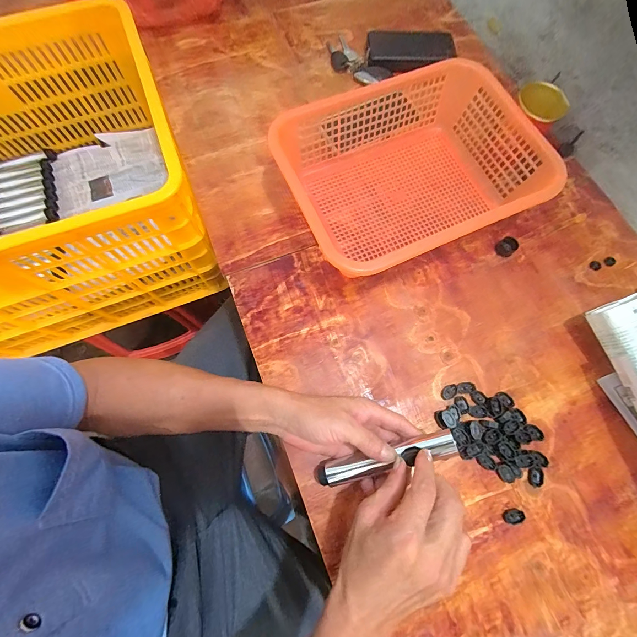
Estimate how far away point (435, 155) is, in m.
0.391
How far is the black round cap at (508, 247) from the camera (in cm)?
45.5
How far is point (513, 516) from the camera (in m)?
0.350
